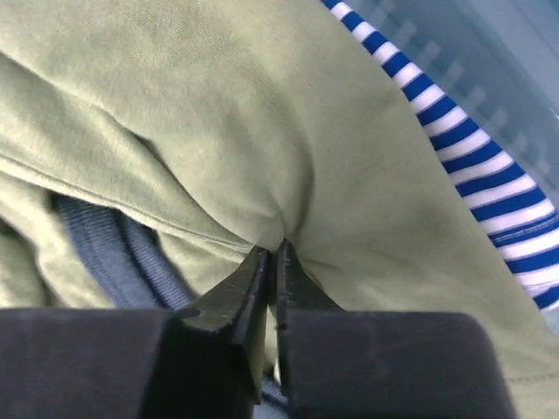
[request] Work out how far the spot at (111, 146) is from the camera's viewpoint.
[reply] 11.3 centimeters
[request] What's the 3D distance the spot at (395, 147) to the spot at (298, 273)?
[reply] 4.8 centimeters
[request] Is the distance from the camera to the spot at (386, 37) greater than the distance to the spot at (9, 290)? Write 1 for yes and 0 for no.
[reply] 0
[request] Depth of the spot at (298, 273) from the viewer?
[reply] 10.5 centimeters
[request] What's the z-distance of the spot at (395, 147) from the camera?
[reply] 10.3 centimeters
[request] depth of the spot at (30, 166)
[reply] 11.0 centimeters
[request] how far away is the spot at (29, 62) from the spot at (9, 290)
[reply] 8.3 centimeters
